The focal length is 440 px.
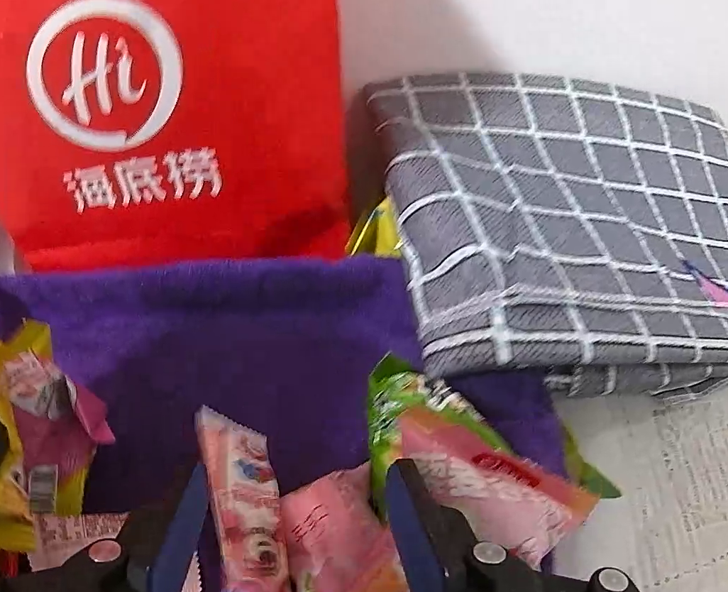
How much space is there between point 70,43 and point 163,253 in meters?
0.137

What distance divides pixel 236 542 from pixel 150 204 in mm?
179

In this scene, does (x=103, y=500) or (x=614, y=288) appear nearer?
(x=103, y=500)

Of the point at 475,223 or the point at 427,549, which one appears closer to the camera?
the point at 427,549

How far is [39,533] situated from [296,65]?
0.746 ft

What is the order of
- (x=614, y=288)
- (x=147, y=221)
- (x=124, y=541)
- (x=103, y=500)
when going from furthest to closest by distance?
(x=147, y=221) > (x=614, y=288) > (x=103, y=500) > (x=124, y=541)

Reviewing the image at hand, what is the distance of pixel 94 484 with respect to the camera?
0.168 m

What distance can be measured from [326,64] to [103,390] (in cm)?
20.5

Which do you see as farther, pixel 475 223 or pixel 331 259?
pixel 331 259

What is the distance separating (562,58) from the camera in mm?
281

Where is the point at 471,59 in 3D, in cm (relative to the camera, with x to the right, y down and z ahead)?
(8.5, -17.7, 28.6)

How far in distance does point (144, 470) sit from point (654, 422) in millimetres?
277

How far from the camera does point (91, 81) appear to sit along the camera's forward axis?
0.527 feet

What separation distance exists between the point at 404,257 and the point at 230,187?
0.096m

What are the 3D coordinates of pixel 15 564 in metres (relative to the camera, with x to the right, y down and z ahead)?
(-0.155, 0.118, 0.122)

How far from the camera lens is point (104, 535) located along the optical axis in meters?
0.132

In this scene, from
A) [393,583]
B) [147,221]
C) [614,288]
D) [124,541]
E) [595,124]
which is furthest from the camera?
[595,124]

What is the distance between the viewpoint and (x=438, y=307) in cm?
19.3

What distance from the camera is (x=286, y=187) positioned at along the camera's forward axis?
0.719 feet

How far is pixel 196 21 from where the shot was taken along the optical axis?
152mm

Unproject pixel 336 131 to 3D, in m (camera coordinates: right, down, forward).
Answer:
(-0.011, -0.080, 0.203)

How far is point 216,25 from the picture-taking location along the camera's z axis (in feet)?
0.508

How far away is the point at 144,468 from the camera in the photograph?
0.177 metres
